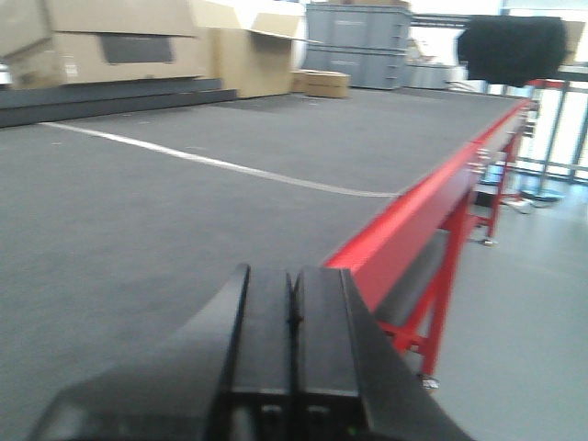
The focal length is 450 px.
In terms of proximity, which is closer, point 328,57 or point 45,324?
point 45,324

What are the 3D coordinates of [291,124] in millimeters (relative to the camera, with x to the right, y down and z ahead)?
(16, -198, 1219)

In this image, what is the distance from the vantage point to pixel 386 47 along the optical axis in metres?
2.32

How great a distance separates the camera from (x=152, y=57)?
4.066 ft

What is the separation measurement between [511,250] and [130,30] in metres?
2.09

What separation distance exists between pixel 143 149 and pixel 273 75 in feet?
3.26

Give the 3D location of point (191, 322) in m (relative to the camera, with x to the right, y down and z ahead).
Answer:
(-0.020, 0.027, 0.098)

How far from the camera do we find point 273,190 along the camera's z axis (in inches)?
26.91

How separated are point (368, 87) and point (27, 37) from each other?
5.574ft

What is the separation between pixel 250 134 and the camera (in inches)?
41.84

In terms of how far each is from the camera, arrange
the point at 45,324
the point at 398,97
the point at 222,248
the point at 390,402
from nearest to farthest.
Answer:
the point at 390,402, the point at 45,324, the point at 222,248, the point at 398,97

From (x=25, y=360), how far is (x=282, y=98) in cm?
156.6

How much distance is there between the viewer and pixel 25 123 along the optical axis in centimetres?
105.7

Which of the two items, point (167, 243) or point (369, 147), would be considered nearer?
point (167, 243)

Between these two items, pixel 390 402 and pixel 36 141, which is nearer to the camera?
pixel 390 402

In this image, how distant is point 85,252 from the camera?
0.46 meters

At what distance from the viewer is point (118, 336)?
1.092 ft

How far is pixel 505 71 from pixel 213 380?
3166mm

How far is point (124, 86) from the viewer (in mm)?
1221

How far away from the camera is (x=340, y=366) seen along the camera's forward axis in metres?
0.08

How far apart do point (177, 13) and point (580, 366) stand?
1.68m

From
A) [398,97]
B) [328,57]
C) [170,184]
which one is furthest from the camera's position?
[328,57]

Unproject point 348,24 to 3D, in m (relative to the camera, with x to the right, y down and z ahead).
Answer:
(0.326, -0.903, 2.364)
